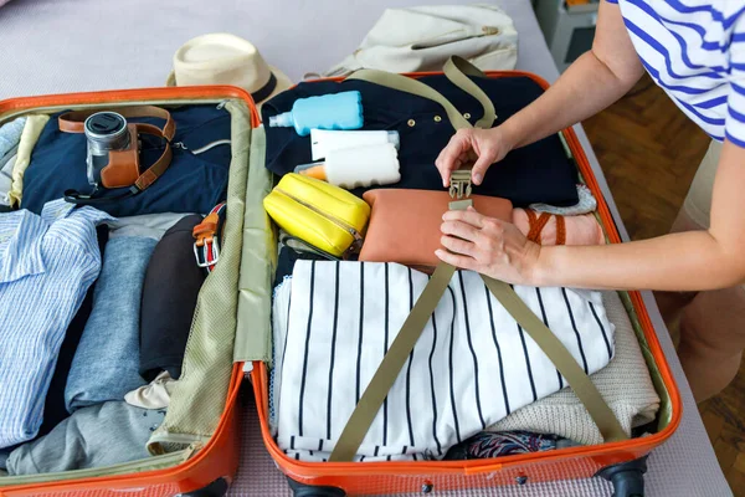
Q1. What is the real-world size of the folded navy clothing seen at [433, 136] at its longest? Measure in m.
A1. It measures roughly 0.46 metres.

Q2. What is the real-world size of the white lotion bottle seen at [356, 167] at its longest? Measure in m.
A2. Maybe 0.14 metres.

Q3. For a 0.03 metres opening, is the white lotion bottle seen at [356, 167] narrow enough? Return a boolean.
A3. False

